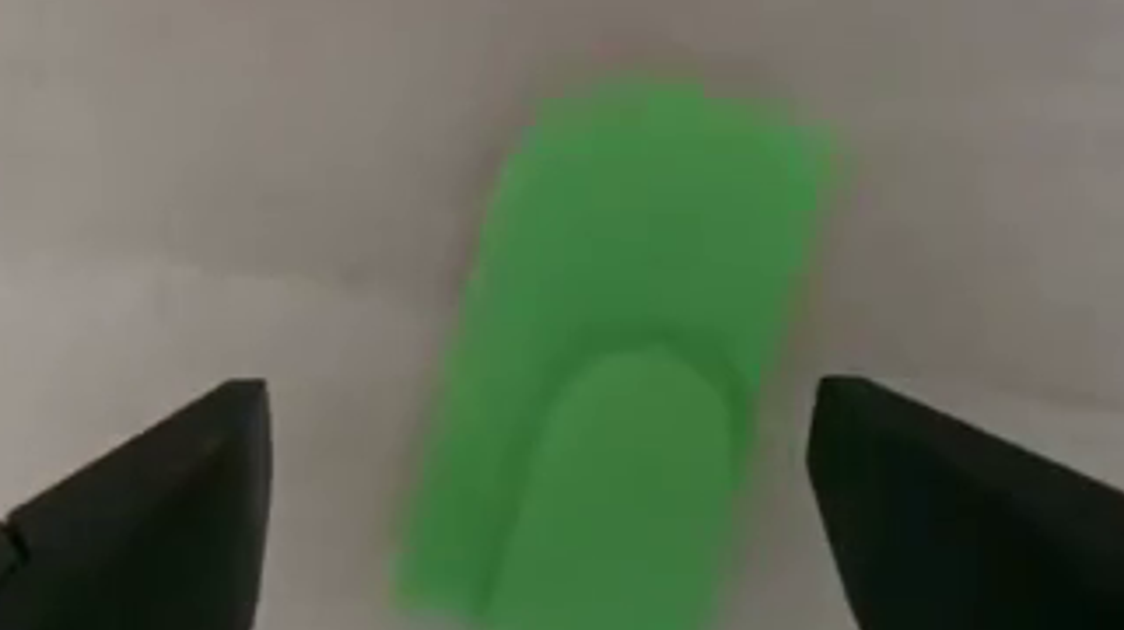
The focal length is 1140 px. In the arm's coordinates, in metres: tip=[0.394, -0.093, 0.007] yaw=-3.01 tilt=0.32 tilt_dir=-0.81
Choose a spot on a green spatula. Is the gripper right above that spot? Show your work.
Green spatula: at (611, 407)
Where the gripper would land: (548, 390)
Error right in the image ≈ 0.007 m
Error up in the image ≈ -0.002 m
Image right, in the arm's axes = (cos(yaw), sin(yaw)) = (cos(-3.01), sin(-3.01)) = (-0.991, -0.131)
Image up, in the arm's axes = (-sin(yaw), cos(yaw)) = (0.131, -0.991)
Move = error right × image right + error up × image up = 0.007 × (-0.991, -0.131) + (-0.002) × (0.131, -0.991) = (-0.007, 0.001) m
Target = tip + move = (0.394, -0.093) + (-0.007, 0.001) = (0.387, -0.092) m
Length of the move = √((-0.007)² + 0.001²) = 0.007 m
Lined up (within 0.02 m)? 0.007 < 0.02, so yes
